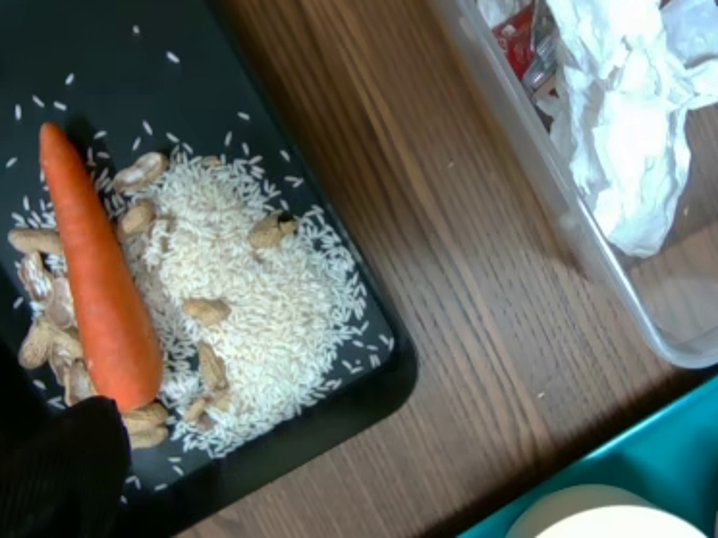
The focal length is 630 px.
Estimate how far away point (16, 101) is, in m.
0.29
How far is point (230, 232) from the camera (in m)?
0.30
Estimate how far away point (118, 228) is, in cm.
29.4
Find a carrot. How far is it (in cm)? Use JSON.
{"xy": [112, 317], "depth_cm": 27.9}
